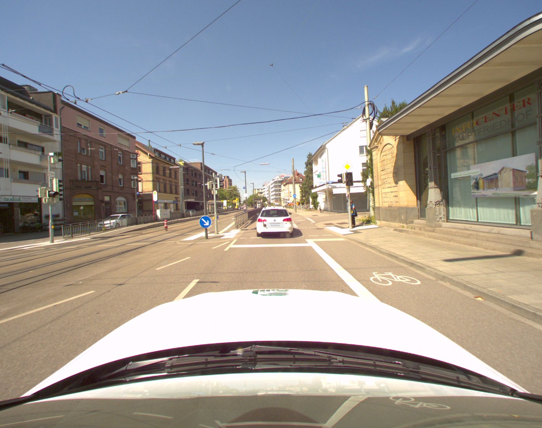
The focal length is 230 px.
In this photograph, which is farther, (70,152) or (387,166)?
(70,152)

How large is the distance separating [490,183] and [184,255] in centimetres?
956

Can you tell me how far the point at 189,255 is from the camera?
7.49 metres

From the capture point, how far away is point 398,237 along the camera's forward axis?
331 inches

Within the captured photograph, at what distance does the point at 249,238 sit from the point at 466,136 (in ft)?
28.8

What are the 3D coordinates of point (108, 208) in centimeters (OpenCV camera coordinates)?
(-2351, -79, 3232)

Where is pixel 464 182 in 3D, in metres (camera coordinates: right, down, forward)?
(6.41, -1.03, 7.52)

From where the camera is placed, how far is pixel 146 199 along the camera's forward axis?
146 feet

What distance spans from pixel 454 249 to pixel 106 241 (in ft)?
51.1

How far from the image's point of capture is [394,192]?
35.1ft

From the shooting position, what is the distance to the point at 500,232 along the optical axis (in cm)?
620

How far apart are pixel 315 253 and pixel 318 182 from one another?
1141 inches

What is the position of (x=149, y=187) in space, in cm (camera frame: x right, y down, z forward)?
(-2417, -520, 4441)

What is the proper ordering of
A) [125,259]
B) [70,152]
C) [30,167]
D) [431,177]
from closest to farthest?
1. [125,259]
2. [431,177]
3. [30,167]
4. [70,152]

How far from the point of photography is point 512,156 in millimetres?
5615

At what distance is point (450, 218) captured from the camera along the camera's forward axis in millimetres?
8280

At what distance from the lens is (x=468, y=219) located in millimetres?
8040

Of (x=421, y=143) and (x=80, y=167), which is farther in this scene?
(x=80, y=167)

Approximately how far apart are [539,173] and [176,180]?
59.1 m

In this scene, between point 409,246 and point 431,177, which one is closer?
point 409,246

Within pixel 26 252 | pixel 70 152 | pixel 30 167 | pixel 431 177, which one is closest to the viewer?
pixel 431 177

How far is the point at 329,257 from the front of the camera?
6.43m

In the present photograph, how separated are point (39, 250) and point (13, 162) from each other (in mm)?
14972
